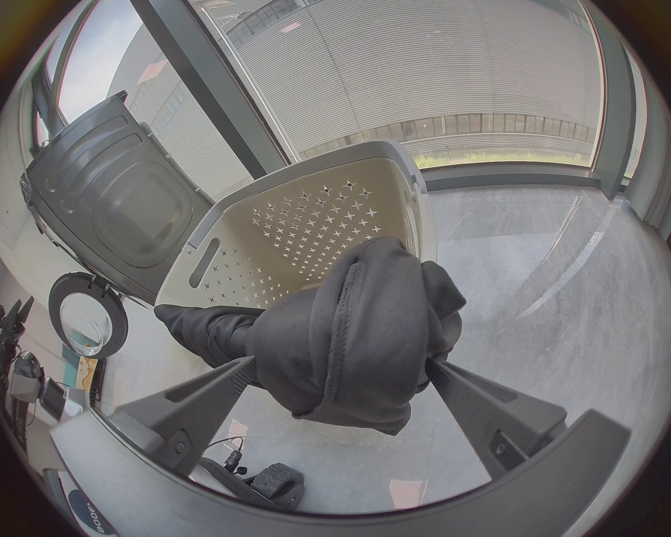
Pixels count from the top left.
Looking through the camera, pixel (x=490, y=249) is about 42.2 centimetres away.
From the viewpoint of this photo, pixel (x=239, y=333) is 15.6 centimetres away.
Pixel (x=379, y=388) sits 6.9 centimetres from the camera.
